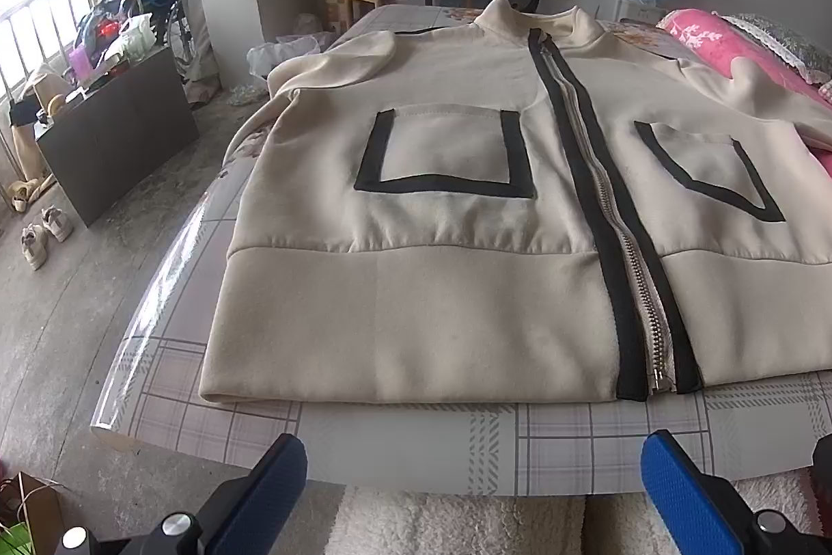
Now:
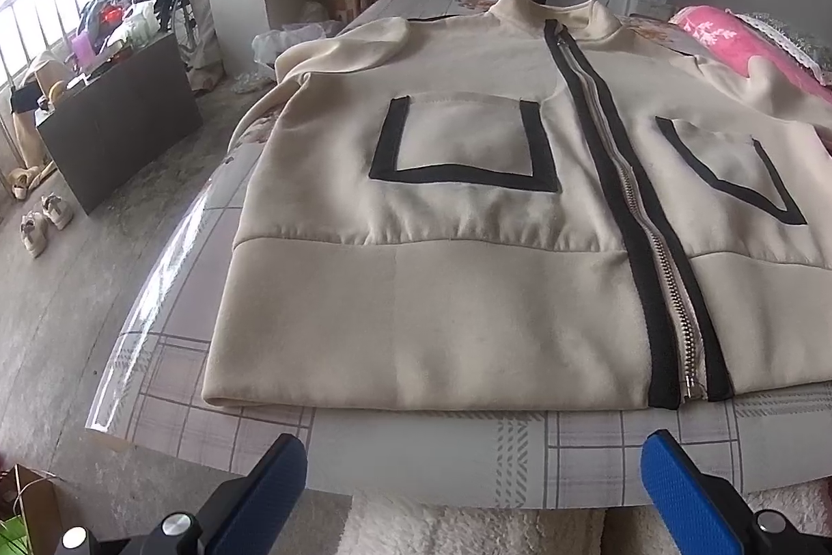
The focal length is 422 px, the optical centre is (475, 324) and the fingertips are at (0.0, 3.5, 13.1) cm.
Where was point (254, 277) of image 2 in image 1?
[247, 284]
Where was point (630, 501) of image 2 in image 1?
[600, 489]
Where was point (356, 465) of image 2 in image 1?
[341, 456]
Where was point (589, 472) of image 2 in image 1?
[559, 461]
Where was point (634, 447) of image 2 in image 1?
[603, 438]
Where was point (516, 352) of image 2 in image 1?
[487, 348]
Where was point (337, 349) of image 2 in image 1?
[323, 348]
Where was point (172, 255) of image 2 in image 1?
[171, 266]
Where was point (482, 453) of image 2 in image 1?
[456, 443]
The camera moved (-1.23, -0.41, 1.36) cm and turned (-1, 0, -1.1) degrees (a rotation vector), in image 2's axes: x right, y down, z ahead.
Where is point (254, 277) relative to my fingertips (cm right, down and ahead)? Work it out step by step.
Match in image 1: (247, 284)
Lens distortion: too large to triangulate
Depth ≈ 19.4 cm
Right of the camera ≈ -11.3 cm
Down from the camera ≈ -2.4 cm
From the fingertips = (right, down, depth) − fingertips = (-11.3, -2.4, 19.4) − (0.0, 3.5, 13.1) = (-11.3, -5.9, 6.3) cm
Is that point where the fingertips would close? no
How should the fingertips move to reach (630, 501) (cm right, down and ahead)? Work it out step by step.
Match in image 1: (600, 489)
Lens distortion: too large to triangulate
Depth ≈ 16.7 cm
Right of the camera ≈ 6.9 cm
Down from the camera ≈ 7.9 cm
From the fingertips = (right, down, depth) − fingertips = (6.9, 7.9, 16.7) − (0.0, 3.5, 13.1) = (6.9, 4.4, 3.6) cm
Is that point where the fingertips would close? no
